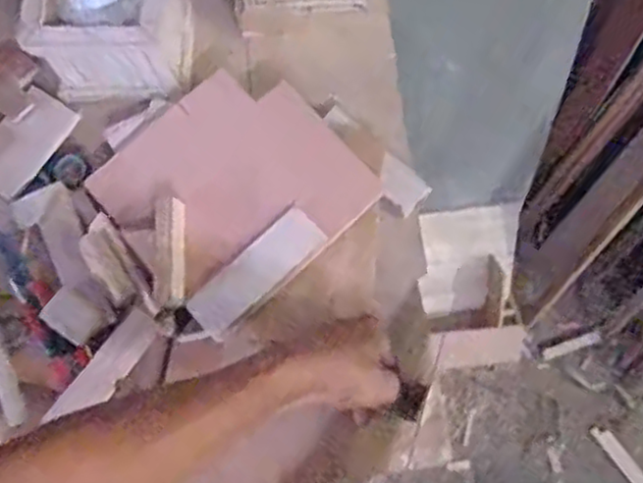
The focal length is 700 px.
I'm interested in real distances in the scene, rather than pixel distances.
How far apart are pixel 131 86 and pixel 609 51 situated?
0.768 meters

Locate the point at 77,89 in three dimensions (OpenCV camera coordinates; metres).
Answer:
(-0.209, -0.130, 0.601)

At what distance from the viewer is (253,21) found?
63.4cm

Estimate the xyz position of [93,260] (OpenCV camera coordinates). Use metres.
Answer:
(-0.184, 0.015, 0.570)

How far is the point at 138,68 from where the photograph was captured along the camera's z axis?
1.991 feet

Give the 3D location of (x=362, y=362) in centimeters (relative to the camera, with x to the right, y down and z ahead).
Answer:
(2.8, 8.2, 47.4)

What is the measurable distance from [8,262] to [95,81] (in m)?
0.170

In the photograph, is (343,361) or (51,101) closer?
(343,361)

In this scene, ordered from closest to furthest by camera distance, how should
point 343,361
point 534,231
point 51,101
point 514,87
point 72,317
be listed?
point 343,361
point 72,317
point 51,101
point 514,87
point 534,231

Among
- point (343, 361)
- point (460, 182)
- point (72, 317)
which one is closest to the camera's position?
point (343, 361)

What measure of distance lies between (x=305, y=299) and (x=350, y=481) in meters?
0.819

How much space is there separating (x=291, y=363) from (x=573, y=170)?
35.54 inches

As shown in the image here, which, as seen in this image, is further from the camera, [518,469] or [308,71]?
[518,469]

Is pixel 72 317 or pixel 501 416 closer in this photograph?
pixel 72 317

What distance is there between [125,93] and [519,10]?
48.9 cm

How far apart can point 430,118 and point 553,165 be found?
1.176 ft

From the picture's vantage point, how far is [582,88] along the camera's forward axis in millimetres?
1111

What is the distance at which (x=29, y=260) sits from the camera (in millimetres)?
591

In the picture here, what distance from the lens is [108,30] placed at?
0.572m

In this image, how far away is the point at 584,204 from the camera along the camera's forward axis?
1.221 metres

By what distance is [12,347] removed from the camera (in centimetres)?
58.0

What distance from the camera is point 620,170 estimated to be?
3.823 ft

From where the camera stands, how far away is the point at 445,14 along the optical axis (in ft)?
2.807
